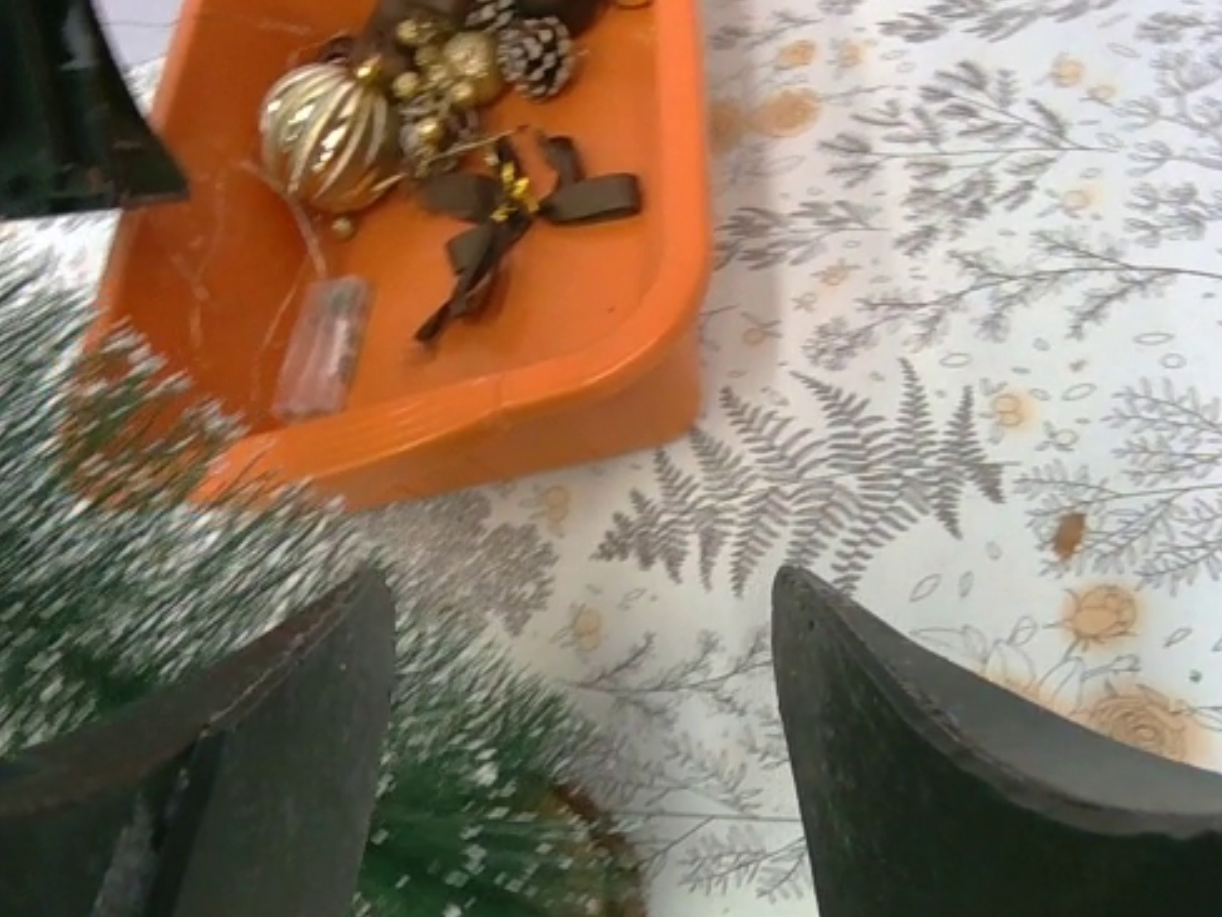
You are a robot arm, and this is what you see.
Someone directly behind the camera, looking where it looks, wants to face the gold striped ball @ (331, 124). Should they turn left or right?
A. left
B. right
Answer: A
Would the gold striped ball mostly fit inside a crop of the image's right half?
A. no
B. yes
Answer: A
